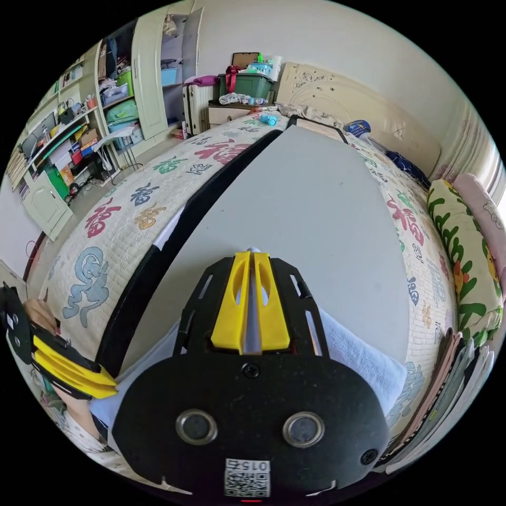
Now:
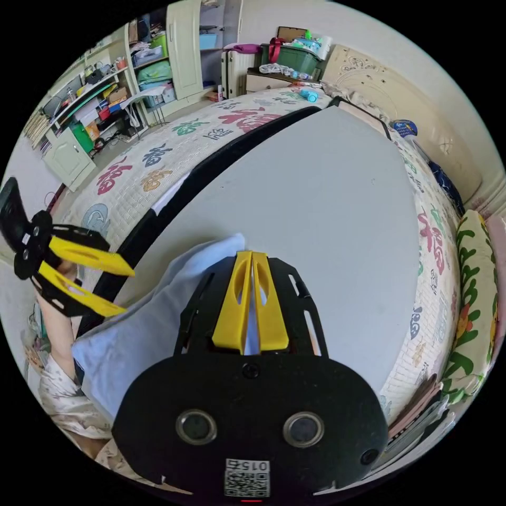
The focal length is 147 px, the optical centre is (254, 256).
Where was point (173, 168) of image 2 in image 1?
[166, 204]
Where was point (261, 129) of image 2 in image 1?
[237, 160]
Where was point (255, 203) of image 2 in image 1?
[252, 225]
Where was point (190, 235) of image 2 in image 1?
[201, 264]
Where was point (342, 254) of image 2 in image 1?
[336, 252]
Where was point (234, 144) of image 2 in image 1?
[218, 176]
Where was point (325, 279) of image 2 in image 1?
[328, 275]
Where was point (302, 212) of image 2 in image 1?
[294, 225]
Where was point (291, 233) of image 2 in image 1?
[289, 244]
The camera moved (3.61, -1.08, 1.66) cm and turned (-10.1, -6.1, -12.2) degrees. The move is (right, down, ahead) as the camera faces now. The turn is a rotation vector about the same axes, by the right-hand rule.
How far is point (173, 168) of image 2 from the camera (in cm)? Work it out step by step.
In image 1: (166, 204)
Lens distortion: too large to triangulate
Estimated depth ≈ 23.7 cm
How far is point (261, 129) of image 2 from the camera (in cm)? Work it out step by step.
In image 1: (237, 160)
Lens distortion: too large to triangulate
Estimated depth ≈ 29.7 cm
